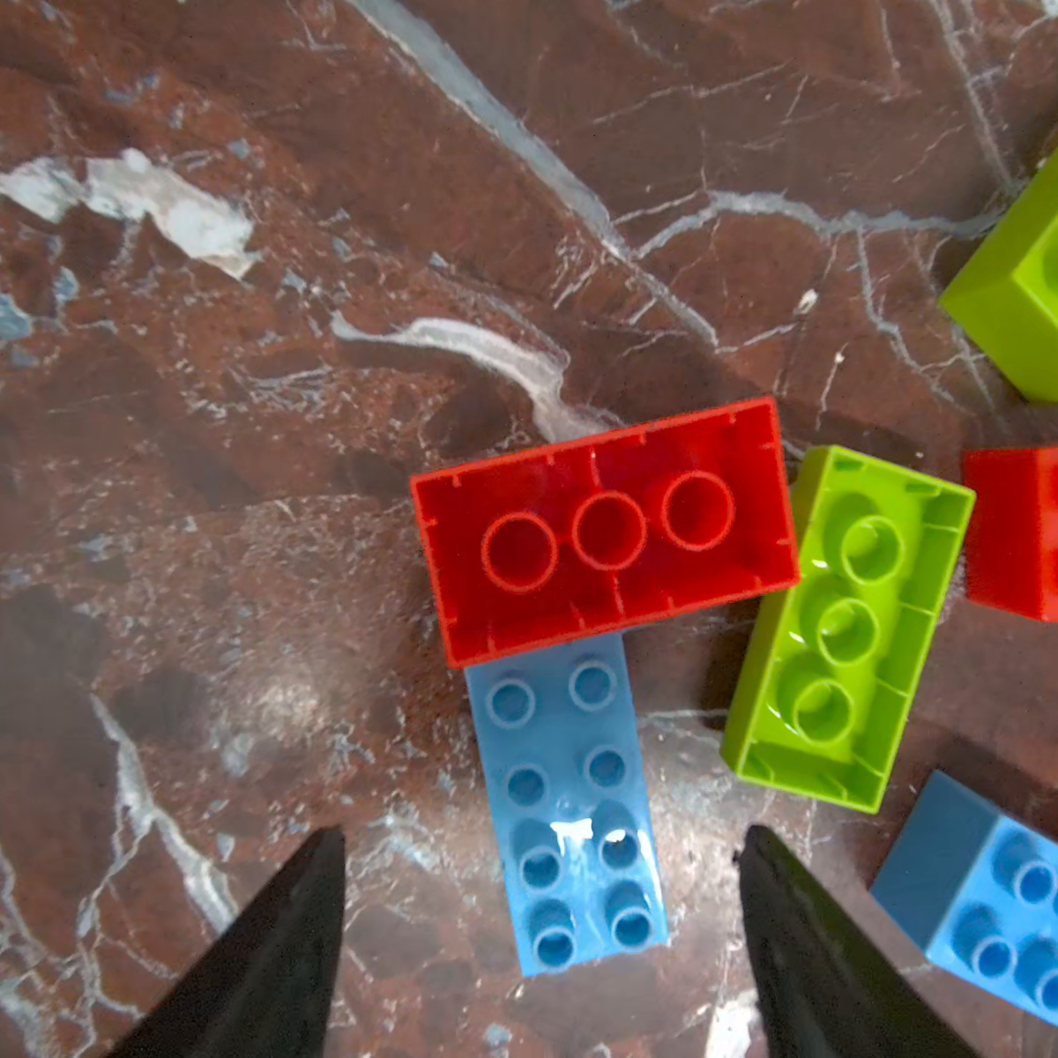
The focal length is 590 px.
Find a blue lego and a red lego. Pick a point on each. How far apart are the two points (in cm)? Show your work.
Blue lego: pixel (1004, 905), depth: about 12.0 cm
Red lego: pixel (628, 526), depth: about 10.6 cm
Gap in the image plane: about 10.7 cm
Depth gap = 12.0 - 10.6 = 1.4 cm
Distance = sqrt(gap in the image plane^2 + depth gap^2) = sqrt(10.7^2 + 1.4^2) = 10.8 cm
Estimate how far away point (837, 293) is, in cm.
12.5
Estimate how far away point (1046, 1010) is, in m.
0.118
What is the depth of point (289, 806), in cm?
12.5
